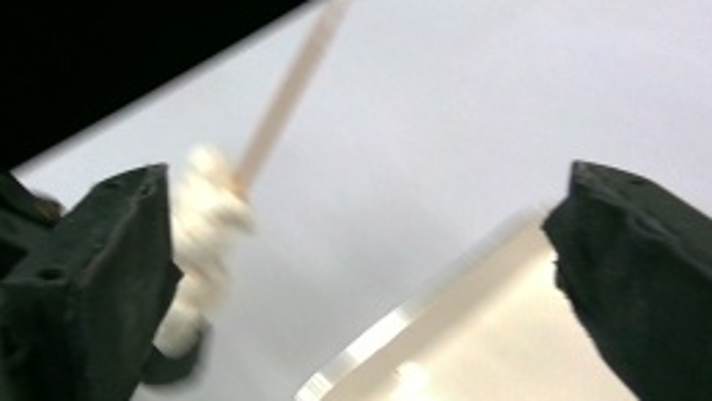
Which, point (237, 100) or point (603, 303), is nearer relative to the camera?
point (603, 303)

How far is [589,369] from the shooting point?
200mm

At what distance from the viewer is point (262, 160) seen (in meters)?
0.355

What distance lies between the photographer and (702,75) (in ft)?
0.963

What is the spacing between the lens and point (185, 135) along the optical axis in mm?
412

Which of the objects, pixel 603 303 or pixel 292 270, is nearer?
pixel 603 303

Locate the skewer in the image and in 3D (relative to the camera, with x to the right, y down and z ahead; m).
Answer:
(290, 92), at (-0.047, -0.076, 0.413)

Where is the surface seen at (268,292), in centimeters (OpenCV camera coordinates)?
(-4.0, 4.1, 27.2)

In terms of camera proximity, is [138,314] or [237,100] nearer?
[138,314]

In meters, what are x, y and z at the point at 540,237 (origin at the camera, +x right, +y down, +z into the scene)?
(0.070, 0.014, 0.236)

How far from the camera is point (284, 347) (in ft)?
0.805

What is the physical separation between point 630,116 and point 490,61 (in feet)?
0.323

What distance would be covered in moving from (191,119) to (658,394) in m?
0.390

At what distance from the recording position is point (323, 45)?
456 mm

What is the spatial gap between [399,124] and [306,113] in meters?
0.072

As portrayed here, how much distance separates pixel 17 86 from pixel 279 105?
2.652 feet

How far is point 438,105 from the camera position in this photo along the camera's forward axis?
344 mm

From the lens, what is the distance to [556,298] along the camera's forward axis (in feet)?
0.735
